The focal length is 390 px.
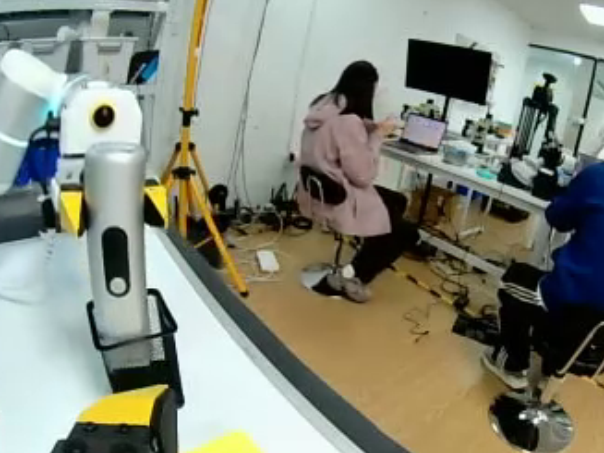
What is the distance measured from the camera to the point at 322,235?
9.212 feet

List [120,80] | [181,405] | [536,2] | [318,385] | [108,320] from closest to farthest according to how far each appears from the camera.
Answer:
[108,320], [181,405], [318,385], [120,80], [536,2]

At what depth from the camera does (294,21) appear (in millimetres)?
2701

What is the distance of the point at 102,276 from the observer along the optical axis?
278 mm

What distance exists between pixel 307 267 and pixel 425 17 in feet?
9.33

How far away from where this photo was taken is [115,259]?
0.902ft

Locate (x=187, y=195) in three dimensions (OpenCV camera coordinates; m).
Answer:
(-0.626, -0.165, 2.046)

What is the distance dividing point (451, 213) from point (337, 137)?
6.126ft

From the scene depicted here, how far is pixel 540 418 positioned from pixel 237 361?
1.33 metres

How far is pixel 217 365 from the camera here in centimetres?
41.8

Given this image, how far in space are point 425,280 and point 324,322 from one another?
2.694ft

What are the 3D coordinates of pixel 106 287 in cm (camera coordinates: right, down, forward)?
(-15.9, 4.7, 28.1)

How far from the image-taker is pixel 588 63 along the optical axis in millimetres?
4049

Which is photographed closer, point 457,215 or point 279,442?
point 279,442

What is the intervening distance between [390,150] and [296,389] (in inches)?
73.76

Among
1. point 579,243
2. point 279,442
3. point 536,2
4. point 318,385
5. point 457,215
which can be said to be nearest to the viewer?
point 279,442

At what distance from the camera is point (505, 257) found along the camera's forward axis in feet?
9.25

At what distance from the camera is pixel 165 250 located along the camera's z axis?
2.158 feet

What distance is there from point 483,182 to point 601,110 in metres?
4.25

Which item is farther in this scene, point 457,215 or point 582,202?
point 457,215

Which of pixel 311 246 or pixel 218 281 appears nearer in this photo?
pixel 218 281

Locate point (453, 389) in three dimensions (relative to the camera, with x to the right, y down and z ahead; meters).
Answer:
(0.602, 0.687, 1.434)

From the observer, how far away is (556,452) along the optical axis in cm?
104.9
